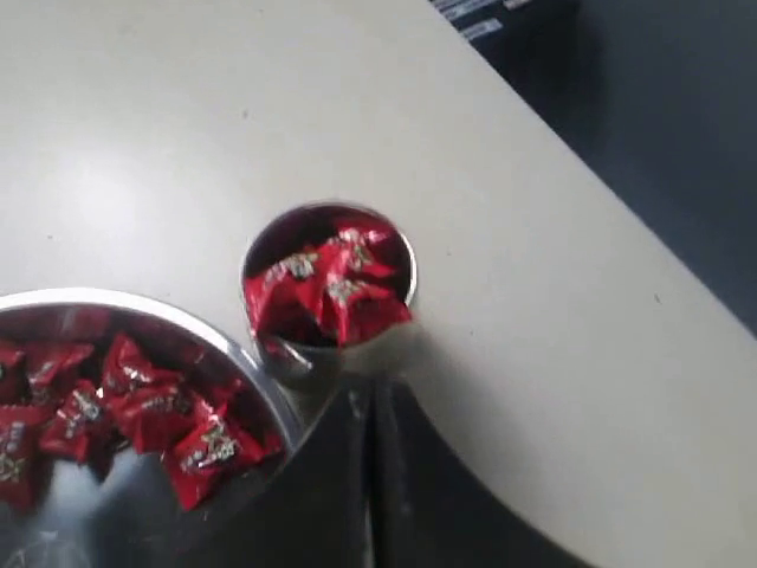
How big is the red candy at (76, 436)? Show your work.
Real span ≈ 2.6 cm
Endpoints: (64, 456), (99, 400)
Span in the image = √((99 − 64)² + (456 − 400)²) = 66 px
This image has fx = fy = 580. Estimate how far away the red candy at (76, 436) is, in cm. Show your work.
Depth = focal length × real span ÷ span in the image = 580 × 2.6 ÷ 66 = 22.8 cm
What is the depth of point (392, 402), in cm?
10.1
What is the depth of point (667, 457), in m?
0.252
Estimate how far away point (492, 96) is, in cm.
36.3
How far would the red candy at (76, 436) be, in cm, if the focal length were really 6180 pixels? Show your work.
Depth = focal length × real span ÷ span in the image = 6180 × 2.6 ÷ 66 = 243.5 cm
